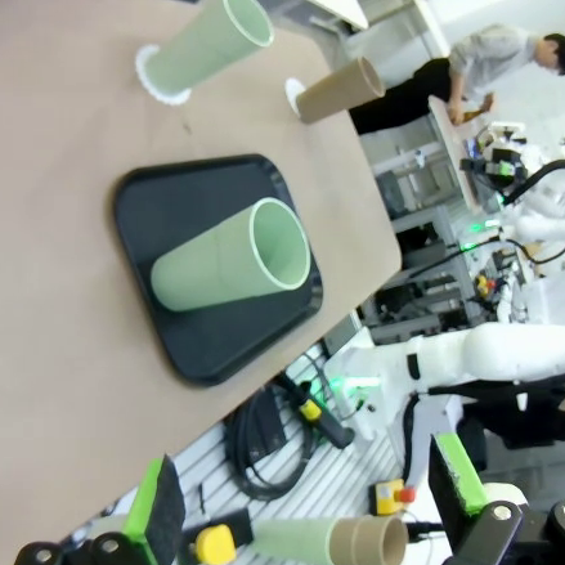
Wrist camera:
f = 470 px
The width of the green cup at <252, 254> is 7.2 cm.
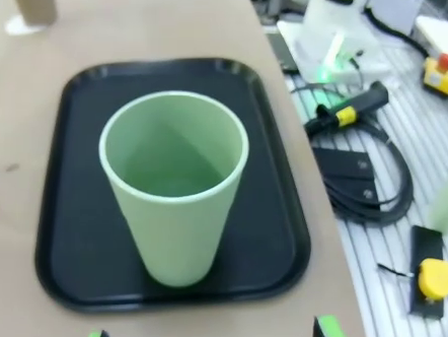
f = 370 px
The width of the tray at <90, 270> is 26.0 cm.
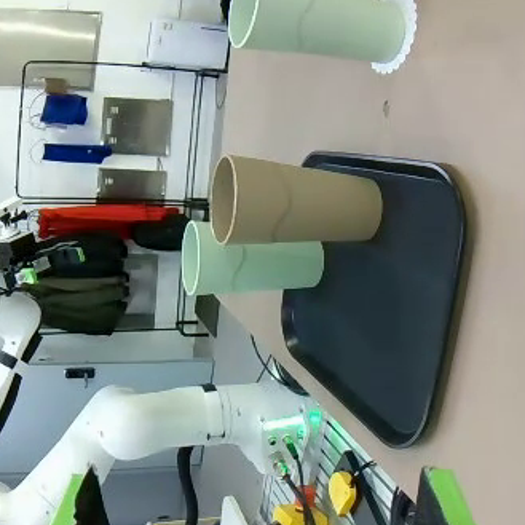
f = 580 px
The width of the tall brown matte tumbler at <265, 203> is 6.8 cm.
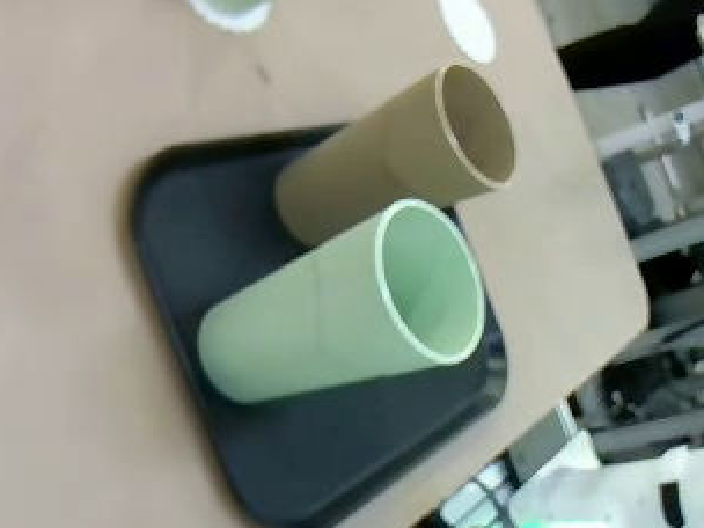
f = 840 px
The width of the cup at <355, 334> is 7.2 cm.
